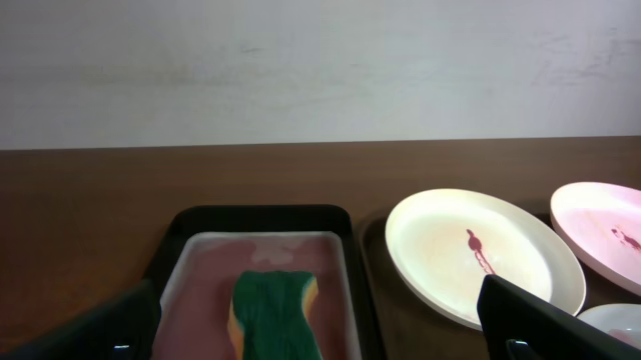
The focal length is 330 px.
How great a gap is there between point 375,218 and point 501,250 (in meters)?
0.146

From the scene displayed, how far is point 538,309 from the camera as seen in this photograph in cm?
7.1

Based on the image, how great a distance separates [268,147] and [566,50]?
0.591 m

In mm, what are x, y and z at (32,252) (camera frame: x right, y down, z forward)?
(-314, 78, 350)

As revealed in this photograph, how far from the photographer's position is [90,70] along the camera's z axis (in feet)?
1.735

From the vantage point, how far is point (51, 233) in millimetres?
377

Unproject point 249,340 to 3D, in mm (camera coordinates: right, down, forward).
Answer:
(-52, 115, 233)

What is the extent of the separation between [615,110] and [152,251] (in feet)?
2.951

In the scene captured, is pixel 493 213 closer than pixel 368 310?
No

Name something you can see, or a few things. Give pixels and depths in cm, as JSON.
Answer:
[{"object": "cream plate", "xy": [481, 254], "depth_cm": 34.7}, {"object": "pink plate", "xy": [606, 235], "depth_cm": 37.4}]

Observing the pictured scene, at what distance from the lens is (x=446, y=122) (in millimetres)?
650

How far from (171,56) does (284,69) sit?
0.612 ft

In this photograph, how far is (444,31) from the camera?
56.6 centimetres

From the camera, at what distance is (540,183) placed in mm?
515

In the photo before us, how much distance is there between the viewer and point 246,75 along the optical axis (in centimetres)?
56.1

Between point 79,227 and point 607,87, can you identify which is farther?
point 607,87

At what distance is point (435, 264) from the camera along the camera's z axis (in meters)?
0.335

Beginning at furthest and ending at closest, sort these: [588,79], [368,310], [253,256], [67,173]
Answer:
[588,79]
[67,173]
[253,256]
[368,310]
